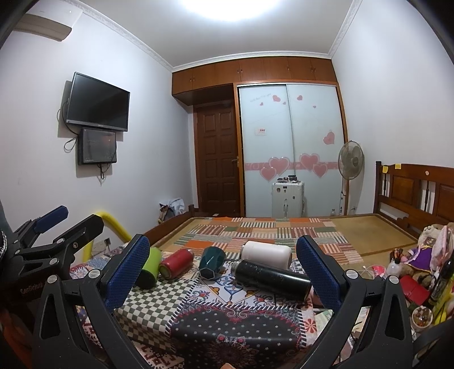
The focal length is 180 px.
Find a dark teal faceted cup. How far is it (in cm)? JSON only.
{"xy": [211, 262], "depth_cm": 44.1}
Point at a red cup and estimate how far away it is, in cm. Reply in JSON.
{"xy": [176, 263], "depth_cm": 45.1}
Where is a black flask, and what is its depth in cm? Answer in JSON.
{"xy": [272, 280], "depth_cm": 34.5}
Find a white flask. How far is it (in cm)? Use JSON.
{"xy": [268, 253], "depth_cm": 43.2}
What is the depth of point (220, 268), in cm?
45.9
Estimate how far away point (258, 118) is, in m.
2.223
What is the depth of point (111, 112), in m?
1.245
